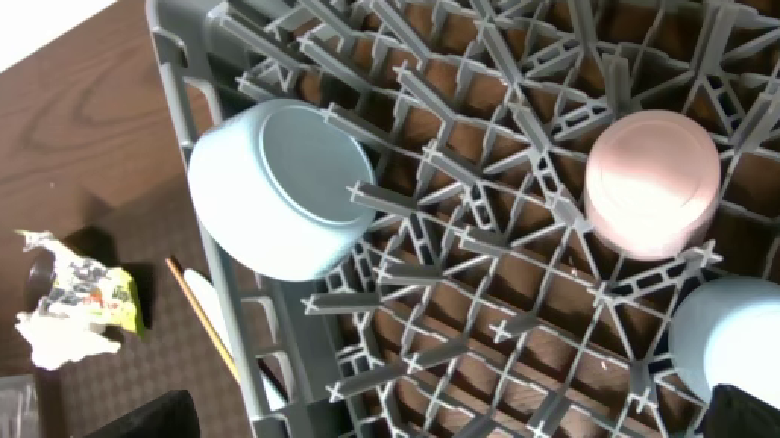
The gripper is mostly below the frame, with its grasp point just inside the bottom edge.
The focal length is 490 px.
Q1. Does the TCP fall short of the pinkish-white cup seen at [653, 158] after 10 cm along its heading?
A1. Yes

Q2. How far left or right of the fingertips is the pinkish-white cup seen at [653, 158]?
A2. Roughly 8.7 cm right for the pinkish-white cup seen at [653, 158].

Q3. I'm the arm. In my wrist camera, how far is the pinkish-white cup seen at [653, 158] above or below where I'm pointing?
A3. 1.7 cm up in the wrist view.

